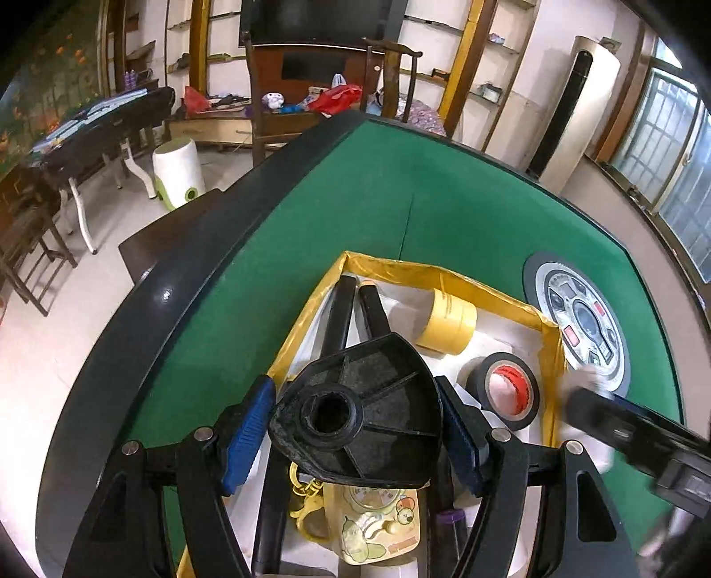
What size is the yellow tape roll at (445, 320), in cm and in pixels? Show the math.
Real size ≈ 3.9 cm
Edges: (438, 353), (458, 297)
Size in the image = √((458 − 438)² + (353 − 297)²) = 59 px
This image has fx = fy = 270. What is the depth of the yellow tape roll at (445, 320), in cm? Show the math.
Depth = focal length × real size / size in the image = 270 × 3.9 / 59 = 17.8 cm
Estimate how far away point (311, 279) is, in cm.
20.9
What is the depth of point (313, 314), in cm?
16.0
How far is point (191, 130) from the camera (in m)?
1.659
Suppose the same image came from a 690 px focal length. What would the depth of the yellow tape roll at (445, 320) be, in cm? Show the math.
Depth = focal length × real size / size in the image = 690 × 3.9 / 59 = 45.6 cm
